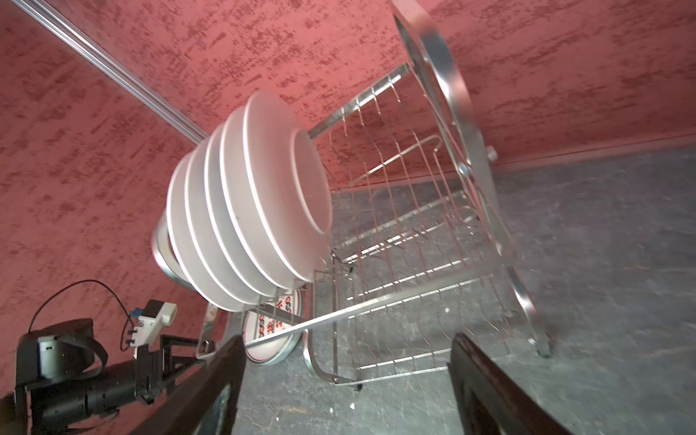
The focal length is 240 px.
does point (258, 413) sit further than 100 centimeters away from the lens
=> No.
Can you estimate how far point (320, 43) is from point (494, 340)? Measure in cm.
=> 53.9
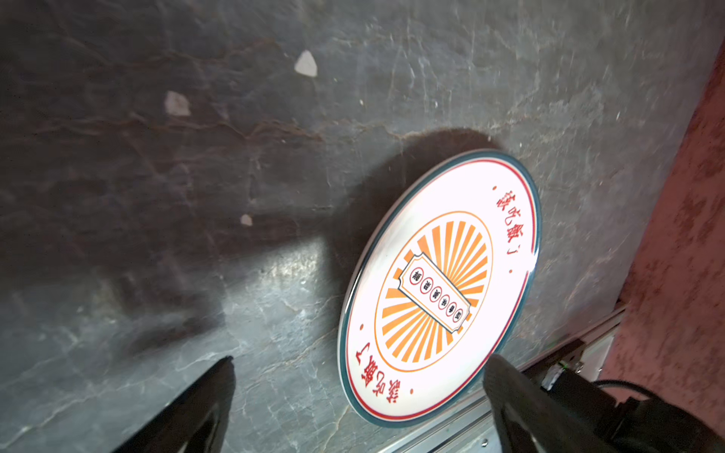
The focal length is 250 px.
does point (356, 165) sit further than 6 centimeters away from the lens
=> Yes.
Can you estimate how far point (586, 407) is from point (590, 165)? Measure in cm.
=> 24.7
